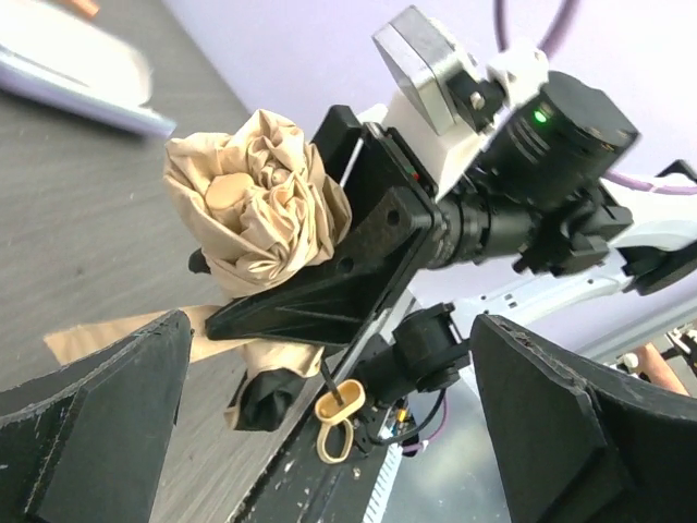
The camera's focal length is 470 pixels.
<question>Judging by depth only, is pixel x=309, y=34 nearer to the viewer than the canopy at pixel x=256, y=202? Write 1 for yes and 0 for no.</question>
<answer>0</answer>
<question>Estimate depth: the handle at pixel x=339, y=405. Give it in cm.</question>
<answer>Its depth is about 50.7 cm.</answer>
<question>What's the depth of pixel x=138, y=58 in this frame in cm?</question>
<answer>It's 59.3 cm away.</answer>
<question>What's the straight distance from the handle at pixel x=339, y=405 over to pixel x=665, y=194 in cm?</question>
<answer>approx 37.2 cm</answer>
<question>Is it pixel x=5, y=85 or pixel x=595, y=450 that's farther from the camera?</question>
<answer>It would be pixel x=5, y=85.</answer>
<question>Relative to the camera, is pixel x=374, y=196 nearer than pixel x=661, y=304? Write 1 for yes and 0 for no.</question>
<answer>1</answer>
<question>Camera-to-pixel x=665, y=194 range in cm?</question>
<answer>Depth: 40.8 cm.</answer>
